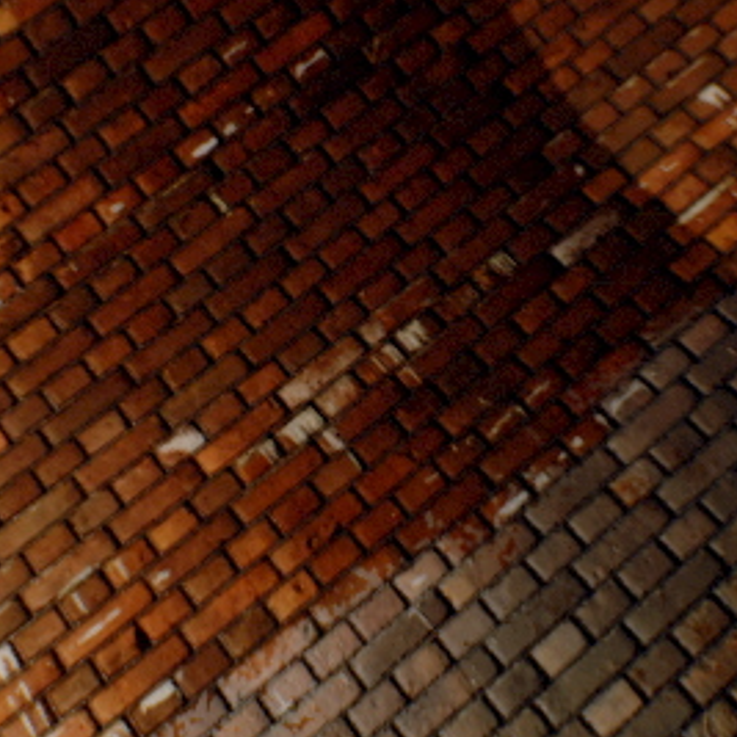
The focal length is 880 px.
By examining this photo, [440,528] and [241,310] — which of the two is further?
[241,310]

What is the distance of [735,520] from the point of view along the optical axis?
246cm

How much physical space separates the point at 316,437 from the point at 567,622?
86 centimetres

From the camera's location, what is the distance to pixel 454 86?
2.96 m

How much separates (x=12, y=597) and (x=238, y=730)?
29.9 inches

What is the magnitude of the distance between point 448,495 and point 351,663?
0.53 meters

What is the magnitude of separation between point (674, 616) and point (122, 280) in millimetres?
1861

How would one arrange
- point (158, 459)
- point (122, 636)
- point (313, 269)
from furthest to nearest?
point (313, 269) > point (158, 459) > point (122, 636)

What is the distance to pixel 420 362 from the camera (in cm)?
270

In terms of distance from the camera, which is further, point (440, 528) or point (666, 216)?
point (666, 216)

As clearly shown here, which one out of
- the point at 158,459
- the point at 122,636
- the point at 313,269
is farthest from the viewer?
the point at 313,269

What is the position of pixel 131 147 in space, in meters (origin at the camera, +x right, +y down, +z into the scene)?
(-0.77, -0.71, 2.77)

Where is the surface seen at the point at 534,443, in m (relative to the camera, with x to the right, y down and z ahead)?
(0.47, 0.21, 2.59)

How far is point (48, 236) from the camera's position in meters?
2.71

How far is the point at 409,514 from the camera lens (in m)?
2.54

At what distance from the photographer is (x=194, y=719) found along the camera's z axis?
2.38 meters

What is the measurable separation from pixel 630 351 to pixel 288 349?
1025mm

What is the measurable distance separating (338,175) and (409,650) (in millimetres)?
1478

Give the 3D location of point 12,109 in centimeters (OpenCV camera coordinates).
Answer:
(-112, -81, 267)

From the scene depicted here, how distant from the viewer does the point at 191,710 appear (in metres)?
2.39

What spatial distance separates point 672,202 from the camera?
2.83 meters

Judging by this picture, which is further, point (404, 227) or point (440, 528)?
point (404, 227)

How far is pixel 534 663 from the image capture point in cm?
237
